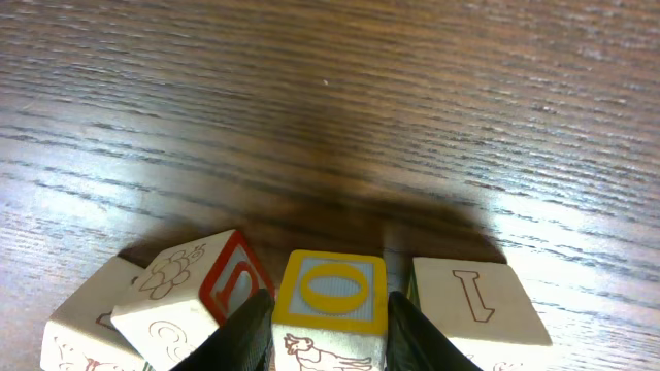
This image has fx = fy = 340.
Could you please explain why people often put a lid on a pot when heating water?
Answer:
A lid traps heat and steam, so the water boils sooner and less energy is wasted.
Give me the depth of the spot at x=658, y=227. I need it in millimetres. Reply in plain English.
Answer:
The camera sees the spot at x=658, y=227 at a depth of 93 mm.
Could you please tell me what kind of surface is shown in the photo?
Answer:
A dark brown wooden surface
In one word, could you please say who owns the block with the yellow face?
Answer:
Unknown
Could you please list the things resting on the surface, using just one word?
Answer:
Blocks
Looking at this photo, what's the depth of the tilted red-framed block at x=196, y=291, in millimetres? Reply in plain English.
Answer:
The tilted red-framed block at x=196, y=291 lies at roughly 86 mm from the camera.
